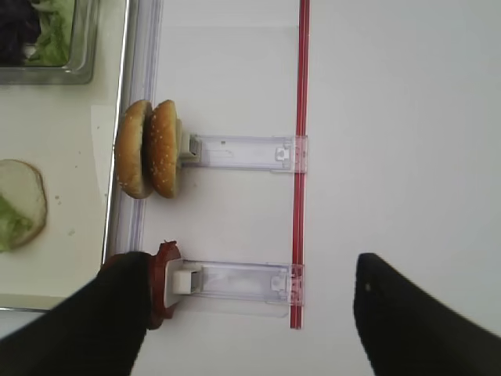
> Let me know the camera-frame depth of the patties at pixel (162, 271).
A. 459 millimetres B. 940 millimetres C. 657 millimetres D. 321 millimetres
D. 321 millimetres
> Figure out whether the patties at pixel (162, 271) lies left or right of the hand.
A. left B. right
A. left
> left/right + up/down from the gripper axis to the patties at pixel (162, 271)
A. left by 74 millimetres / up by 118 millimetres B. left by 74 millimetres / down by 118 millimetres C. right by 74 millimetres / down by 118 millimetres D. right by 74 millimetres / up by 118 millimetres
B. left by 74 millimetres / down by 118 millimetres
